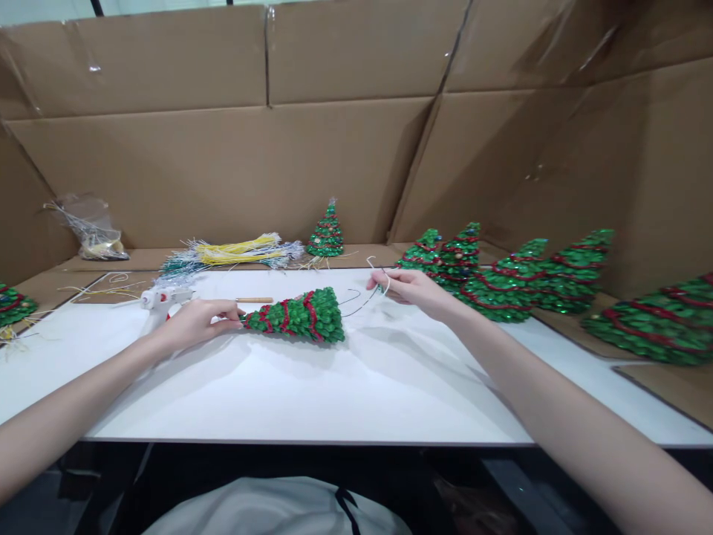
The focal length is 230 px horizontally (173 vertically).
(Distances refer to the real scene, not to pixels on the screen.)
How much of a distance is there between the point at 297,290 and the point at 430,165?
516 millimetres

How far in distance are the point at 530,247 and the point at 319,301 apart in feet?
1.032

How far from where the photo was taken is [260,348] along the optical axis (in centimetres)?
31.8

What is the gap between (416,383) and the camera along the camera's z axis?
13.23 inches

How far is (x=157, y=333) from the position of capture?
0.219 metres

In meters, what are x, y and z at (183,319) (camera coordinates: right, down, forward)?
(-0.209, 0.090, 0.240)

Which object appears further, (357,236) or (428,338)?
(357,236)

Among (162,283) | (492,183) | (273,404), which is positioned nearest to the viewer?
(273,404)

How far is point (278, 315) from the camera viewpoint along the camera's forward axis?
0.317 metres

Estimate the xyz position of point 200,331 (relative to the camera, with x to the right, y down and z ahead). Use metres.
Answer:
(-0.189, 0.111, 0.249)

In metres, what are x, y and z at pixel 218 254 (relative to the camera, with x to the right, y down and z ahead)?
(-0.322, -0.043, 0.496)

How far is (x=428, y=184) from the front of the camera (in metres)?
0.700

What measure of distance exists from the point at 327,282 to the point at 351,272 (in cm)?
8.0

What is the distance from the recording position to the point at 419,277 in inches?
14.78

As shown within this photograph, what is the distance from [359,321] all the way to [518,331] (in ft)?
0.775

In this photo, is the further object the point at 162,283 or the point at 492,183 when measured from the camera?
the point at 492,183

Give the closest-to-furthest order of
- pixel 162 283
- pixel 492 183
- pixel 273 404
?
pixel 273 404
pixel 162 283
pixel 492 183

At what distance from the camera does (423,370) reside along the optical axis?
35.7 cm

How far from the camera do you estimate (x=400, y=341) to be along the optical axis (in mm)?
400

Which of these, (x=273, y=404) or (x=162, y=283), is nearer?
(x=273, y=404)

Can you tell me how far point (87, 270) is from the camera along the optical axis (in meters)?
0.383

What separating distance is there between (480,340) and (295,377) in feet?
0.709

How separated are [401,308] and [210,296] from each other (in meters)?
0.357
